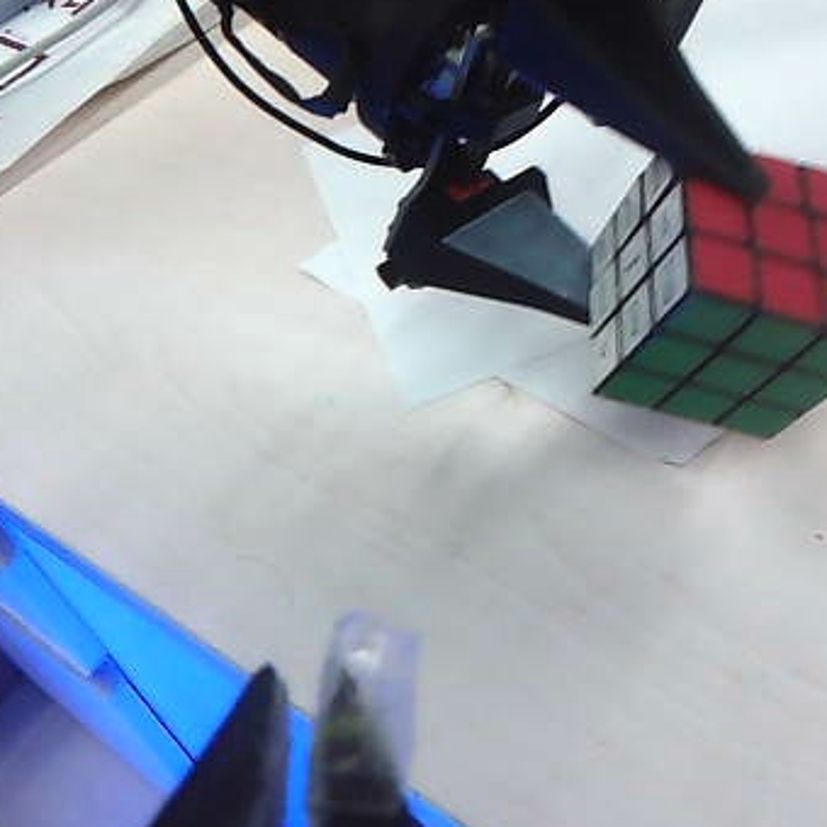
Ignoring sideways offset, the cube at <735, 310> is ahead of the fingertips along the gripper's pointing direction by 17.6 cm.
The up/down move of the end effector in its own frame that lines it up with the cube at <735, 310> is 8.1 cm down.
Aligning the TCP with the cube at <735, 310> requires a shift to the right.
